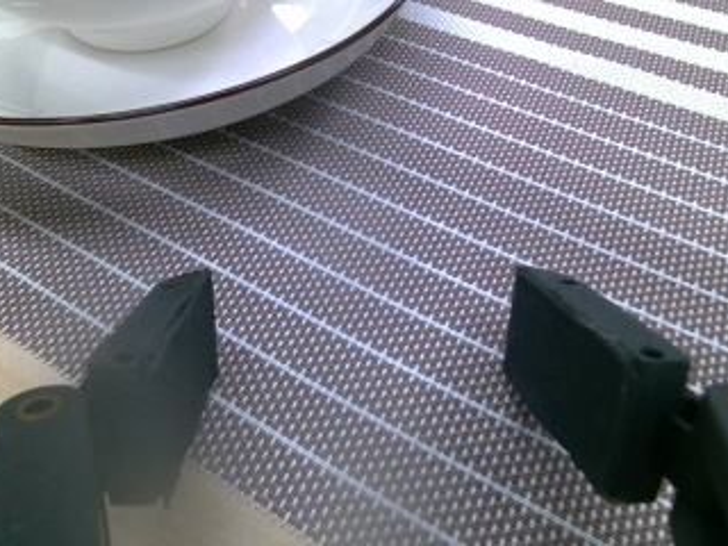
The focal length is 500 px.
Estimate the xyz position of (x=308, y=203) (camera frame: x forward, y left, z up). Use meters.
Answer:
(0.129, 0.015, 0.018)

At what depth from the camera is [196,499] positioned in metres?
0.09

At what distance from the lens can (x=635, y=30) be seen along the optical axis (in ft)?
0.57

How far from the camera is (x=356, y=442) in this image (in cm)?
10.0

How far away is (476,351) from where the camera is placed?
0.366 ft

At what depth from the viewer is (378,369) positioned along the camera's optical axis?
10.8cm

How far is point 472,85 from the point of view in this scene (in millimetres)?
156

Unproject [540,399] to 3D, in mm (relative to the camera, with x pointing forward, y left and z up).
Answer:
(86, -29, -21)

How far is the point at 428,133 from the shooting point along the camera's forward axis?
5.69 inches

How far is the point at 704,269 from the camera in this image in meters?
0.13

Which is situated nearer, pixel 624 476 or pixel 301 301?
pixel 624 476

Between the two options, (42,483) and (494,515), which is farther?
(494,515)

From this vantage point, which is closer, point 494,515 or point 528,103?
point 494,515

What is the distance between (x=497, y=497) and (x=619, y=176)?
93mm

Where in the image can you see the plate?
(123, 101)

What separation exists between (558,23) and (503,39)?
2.2cm

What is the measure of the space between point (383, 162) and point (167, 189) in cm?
5.9

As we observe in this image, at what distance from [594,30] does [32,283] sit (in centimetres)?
18.9

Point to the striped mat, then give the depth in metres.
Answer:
(476, 171), 0.138 metres
